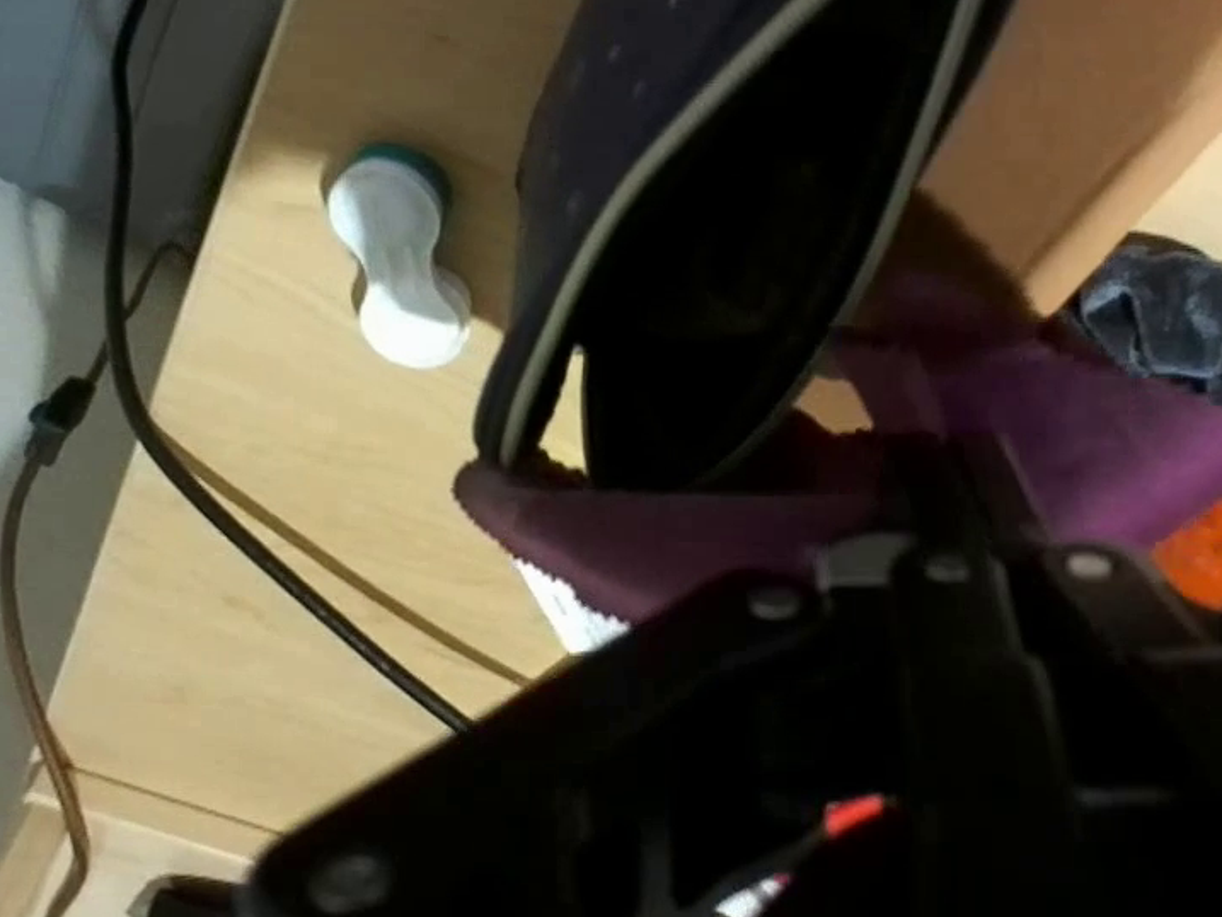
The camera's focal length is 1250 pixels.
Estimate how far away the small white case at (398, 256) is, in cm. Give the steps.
Real span ≈ 6.6 cm
Edges: (374, 147), (423, 368)
Span in the image = √((423 - 374)² + (368 - 147)²) = 226 px
Depth = focal length × real span / span in the image = 1250 × 6.6 / 226 = 36.5 cm
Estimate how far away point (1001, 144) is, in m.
0.259
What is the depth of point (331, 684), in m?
0.495
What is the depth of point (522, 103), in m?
0.321
